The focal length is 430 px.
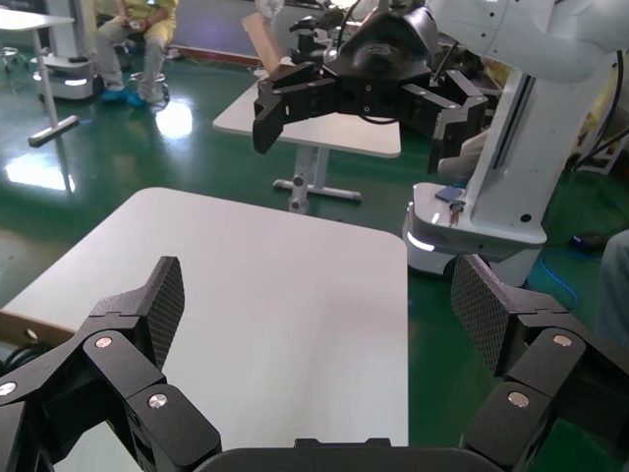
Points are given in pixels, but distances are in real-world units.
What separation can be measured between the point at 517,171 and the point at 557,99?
29.3cm

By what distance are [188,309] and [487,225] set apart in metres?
1.563

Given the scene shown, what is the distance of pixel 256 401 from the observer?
0.524 metres

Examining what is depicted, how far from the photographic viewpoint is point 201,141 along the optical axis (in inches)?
122.18

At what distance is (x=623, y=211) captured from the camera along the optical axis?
3.043 m

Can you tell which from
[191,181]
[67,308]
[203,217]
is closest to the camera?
[67,308]

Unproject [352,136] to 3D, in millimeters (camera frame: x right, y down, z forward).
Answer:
(120, -324, 1405)

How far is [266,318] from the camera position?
65.2cm

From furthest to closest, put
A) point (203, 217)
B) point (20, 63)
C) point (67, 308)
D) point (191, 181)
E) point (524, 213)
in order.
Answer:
point (20, 63) → point (191, 181) → point (524, 213) → point (203, 217) → point (67, 308)

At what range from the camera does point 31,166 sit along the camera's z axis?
8.210ft

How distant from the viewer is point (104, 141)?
2.945 metres

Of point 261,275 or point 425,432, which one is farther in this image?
point 425,432

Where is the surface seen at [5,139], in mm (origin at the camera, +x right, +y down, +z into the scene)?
(-2123, -667, 2790)

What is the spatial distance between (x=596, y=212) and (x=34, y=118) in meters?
4.136

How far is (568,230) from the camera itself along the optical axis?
274.0 centimetres

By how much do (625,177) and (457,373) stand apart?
295.0cm

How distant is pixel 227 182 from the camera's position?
2.601 m

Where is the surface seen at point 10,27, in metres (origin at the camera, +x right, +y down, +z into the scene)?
(-1.760, -1.211, 2.356)

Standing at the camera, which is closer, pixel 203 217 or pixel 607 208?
pixel 203 217

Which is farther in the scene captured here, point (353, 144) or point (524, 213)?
point (524, 213)

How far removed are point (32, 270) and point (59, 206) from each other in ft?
1.762

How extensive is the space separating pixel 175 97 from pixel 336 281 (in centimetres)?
372.3

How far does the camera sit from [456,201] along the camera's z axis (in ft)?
6.671
